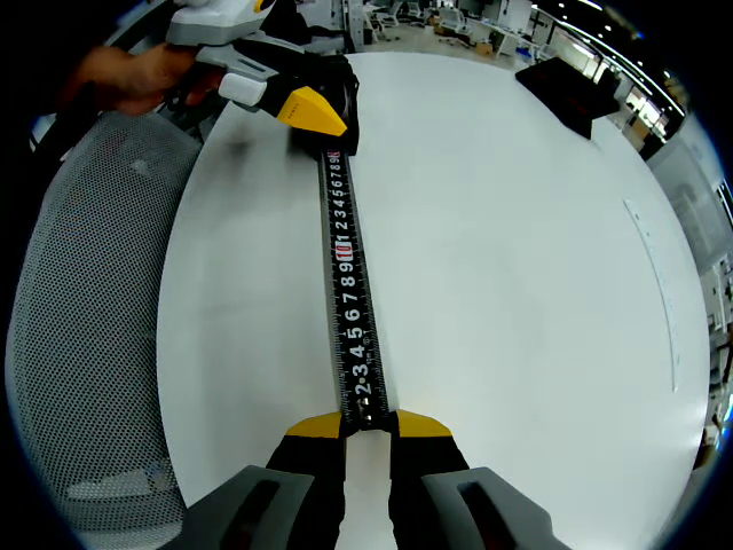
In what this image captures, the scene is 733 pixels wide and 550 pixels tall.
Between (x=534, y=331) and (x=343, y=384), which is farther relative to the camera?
(x=534, y=331)

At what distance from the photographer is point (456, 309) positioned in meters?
0.144

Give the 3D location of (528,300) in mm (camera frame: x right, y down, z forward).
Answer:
(112, 7, 145)

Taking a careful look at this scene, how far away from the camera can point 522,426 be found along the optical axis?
0.388 feet

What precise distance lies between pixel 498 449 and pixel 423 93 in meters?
0.372

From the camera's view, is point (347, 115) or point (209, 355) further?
point (347, 115)

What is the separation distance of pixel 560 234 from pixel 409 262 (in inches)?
5.79

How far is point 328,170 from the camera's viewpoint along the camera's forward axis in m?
0.161

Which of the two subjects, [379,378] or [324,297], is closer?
[379,378]

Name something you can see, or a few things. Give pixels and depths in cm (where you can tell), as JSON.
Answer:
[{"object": "grey mesh chair", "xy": [81, 322]}, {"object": "dark numbered metal blade", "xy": [347, 264], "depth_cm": 13.5}]

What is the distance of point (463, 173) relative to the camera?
0.591 ft

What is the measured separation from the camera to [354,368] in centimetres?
11.4

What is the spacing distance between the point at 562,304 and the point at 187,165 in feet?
1.389

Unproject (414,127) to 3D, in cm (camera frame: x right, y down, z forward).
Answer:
(4.5, -16.5, 20.2)

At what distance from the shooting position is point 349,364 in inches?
4.52

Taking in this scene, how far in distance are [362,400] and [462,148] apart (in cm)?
22.6

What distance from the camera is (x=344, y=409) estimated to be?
0.347ft

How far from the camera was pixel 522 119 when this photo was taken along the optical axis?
8.60 inches
